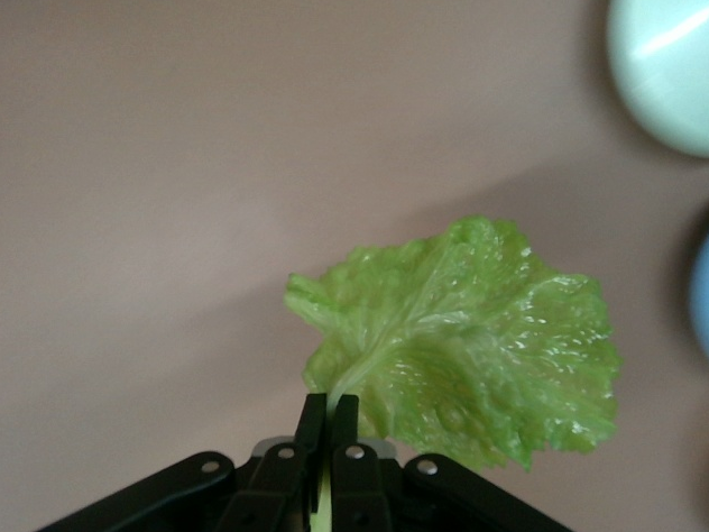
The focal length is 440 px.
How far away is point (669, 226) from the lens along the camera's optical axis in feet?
1.179

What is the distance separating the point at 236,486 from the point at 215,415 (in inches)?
12.01

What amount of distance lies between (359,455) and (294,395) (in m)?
0.282

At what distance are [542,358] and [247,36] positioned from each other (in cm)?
31.7

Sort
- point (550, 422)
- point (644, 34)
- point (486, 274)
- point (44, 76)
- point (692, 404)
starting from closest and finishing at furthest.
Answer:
1. point (550, 422)
2. point (486, 274)
3. point (644, 34)
4. point (44, 76)
5. point (692, 404)

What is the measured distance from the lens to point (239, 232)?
36.5 centimetres

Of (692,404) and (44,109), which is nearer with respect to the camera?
(44,109)

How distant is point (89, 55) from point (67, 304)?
0.207 metres

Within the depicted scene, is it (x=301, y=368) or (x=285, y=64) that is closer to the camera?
(x=285, y=64)

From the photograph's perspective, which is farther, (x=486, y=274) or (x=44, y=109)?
(x=44, y=109)

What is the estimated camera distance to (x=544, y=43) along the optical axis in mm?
338

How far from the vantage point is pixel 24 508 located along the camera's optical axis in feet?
1.351

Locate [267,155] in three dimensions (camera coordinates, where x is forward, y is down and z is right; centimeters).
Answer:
(35.5, -9.0, -7.1)

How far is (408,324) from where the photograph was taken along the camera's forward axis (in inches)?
6.64

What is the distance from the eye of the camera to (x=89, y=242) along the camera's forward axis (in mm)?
369

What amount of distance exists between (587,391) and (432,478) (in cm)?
9.2

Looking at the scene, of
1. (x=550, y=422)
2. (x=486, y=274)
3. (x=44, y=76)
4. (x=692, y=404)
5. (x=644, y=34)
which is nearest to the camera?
(x=550, y=422)

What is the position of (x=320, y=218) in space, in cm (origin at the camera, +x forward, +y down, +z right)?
(36.2, -4.0, -2.8)

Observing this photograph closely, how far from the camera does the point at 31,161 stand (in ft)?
1.176

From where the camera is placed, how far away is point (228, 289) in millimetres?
373

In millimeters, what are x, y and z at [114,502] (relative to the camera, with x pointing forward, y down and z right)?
(98, 54, -55)

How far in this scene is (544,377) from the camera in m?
0.165

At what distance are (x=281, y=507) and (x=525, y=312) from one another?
0.123m
